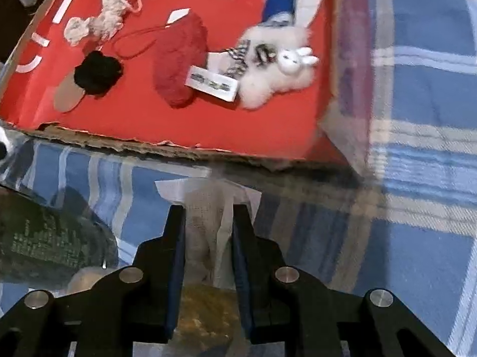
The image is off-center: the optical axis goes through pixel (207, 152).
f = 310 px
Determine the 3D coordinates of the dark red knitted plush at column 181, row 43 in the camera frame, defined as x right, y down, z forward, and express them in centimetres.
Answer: (-1.6, -6.1, 19.7)
